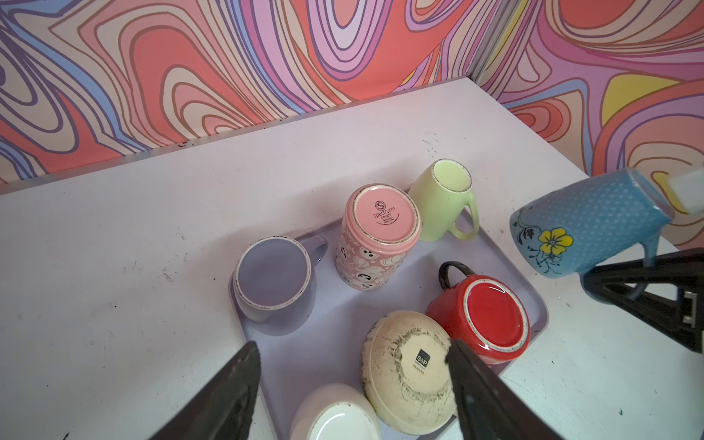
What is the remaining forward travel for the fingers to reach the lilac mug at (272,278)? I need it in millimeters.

Around 131 millimeters to go.

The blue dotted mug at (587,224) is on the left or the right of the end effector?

Right for the blue dotted mug at (587,224).

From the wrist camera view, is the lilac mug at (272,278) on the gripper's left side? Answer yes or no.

yes

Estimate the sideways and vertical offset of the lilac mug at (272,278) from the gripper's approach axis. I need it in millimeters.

It's 78 millimeters left and 73 millimeters down in the gripper's frame.

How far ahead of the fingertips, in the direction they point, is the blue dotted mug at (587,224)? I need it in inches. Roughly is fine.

The blue dotted mug at (587,224): 5 inches.

